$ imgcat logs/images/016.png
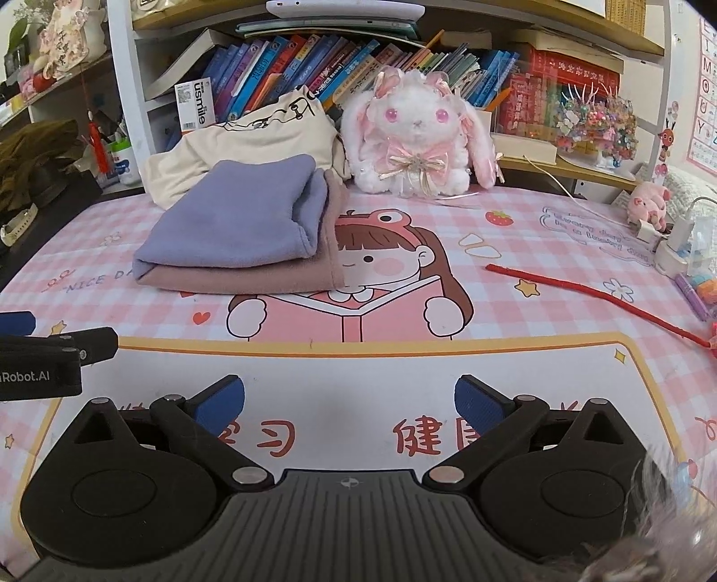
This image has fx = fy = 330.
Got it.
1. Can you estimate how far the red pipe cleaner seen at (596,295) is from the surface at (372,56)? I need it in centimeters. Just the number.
47.3
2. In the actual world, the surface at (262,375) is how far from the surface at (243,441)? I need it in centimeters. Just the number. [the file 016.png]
5.3
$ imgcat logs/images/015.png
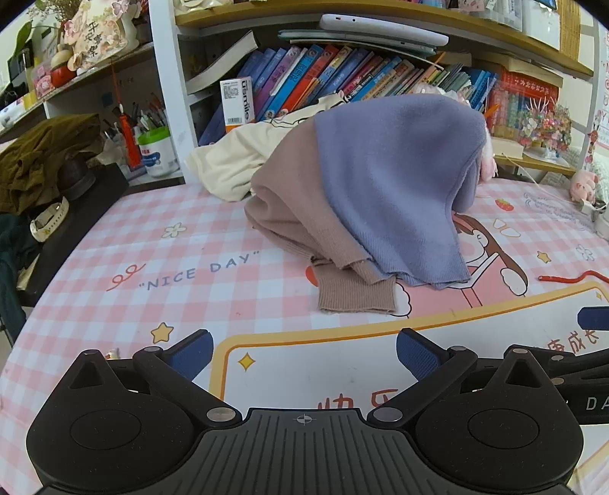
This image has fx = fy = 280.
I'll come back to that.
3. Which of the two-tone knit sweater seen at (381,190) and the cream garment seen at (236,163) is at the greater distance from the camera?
cream garment
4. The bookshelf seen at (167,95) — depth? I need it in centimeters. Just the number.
39.8
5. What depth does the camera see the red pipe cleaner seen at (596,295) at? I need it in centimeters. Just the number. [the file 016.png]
27.2
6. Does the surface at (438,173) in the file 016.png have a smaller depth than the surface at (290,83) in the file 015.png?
yes
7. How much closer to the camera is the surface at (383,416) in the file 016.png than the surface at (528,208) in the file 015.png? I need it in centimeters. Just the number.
19.8
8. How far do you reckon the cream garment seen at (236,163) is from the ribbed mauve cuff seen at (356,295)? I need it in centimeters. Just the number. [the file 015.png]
32.2
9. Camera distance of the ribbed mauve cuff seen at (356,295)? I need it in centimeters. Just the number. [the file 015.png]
27.4
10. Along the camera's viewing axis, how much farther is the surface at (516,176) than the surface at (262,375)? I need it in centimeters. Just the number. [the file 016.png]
25.6
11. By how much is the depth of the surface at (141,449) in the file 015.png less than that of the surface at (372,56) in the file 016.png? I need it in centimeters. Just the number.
39.6
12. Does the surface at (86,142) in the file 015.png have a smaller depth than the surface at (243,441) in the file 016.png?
no
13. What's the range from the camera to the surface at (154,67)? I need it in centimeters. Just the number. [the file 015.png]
56.2
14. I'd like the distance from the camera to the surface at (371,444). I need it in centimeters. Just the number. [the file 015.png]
4.9
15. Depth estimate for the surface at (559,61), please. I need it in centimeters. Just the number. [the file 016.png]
37.9
